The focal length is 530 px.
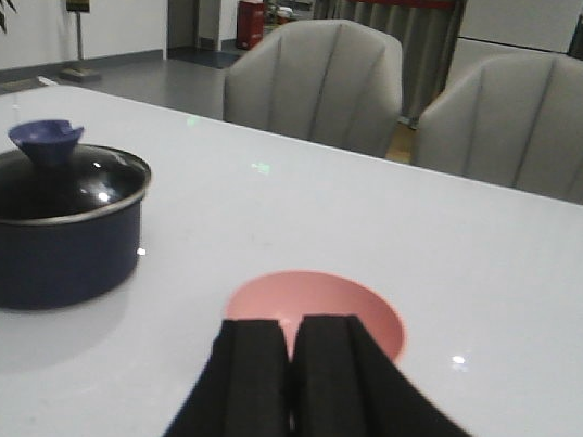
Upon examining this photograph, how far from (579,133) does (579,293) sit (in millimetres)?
718

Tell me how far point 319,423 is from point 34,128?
0.463 metres

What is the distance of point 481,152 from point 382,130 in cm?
23.3

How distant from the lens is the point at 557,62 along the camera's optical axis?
1244 millimetres

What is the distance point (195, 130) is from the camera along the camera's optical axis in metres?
0.962

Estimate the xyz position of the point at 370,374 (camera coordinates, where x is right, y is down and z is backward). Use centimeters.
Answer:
(1.3, 2.6, -9.0)

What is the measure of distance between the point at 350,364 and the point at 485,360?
41.6 cm

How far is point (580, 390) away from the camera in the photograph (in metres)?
0.448

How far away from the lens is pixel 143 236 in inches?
22.96

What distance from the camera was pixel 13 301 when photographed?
44.3 centimetres

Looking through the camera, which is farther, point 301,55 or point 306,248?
point 301,55

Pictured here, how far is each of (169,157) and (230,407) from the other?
0.769 meters

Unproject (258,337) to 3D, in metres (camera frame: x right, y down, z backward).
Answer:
(-0.006, 0.023, -0.102)

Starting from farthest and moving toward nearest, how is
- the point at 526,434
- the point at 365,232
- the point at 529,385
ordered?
the point at 365,232 → the point at 529,385 → the point at 526,434

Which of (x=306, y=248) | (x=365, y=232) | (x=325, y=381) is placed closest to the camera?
(x=325, y=381)

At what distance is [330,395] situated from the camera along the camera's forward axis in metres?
0.086

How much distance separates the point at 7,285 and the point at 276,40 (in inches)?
44.92

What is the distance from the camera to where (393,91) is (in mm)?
1290

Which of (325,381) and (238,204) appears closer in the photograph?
(325,381)

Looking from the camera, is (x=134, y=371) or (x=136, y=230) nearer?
(x=134, y=371)

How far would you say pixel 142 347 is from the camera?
1.404ft

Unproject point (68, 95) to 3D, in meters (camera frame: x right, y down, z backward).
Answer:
(-0.449, -0.247, -1.070)

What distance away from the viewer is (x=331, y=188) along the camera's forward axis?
78.9 cm
